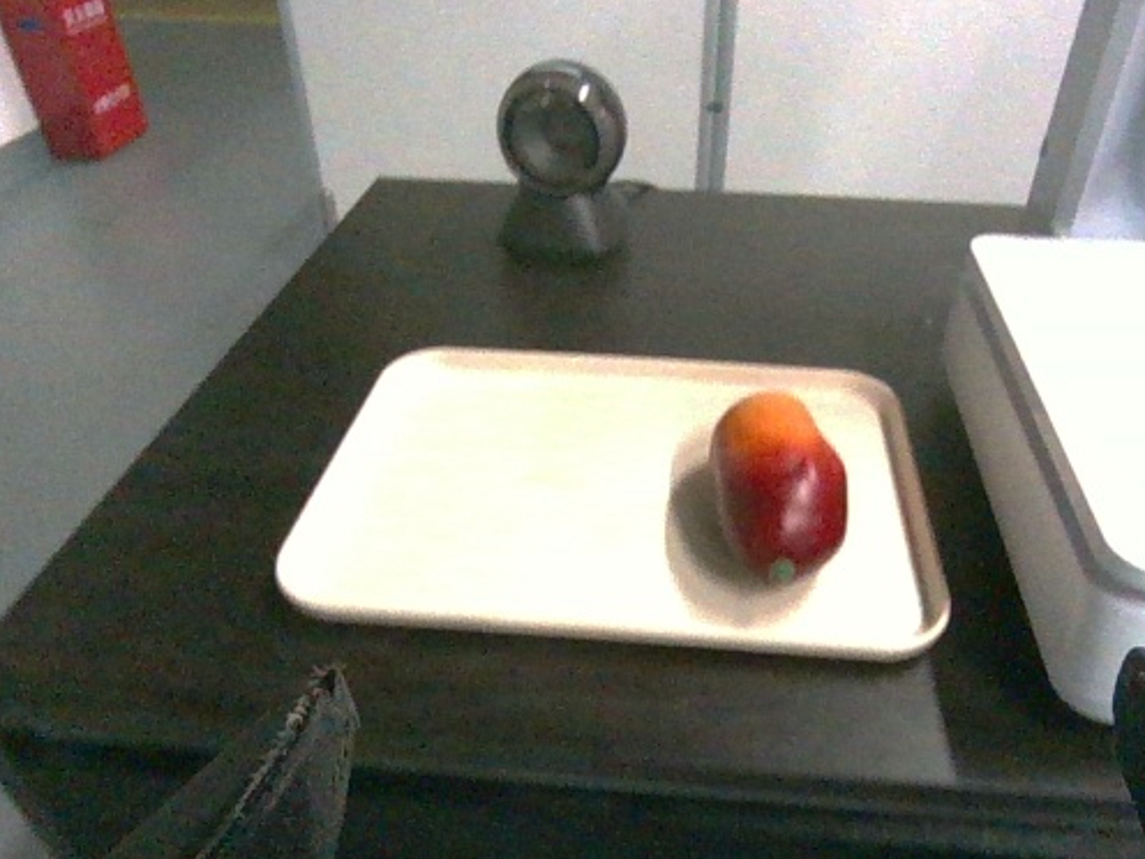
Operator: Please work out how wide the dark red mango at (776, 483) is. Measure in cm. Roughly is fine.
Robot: About 6 centimeters across.
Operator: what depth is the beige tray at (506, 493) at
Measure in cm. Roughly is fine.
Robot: 48 centimeters, roughly.
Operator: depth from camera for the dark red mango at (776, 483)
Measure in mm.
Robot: Close to 402 millimeters.
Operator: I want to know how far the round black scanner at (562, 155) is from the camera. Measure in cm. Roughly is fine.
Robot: About 66 centimeters.
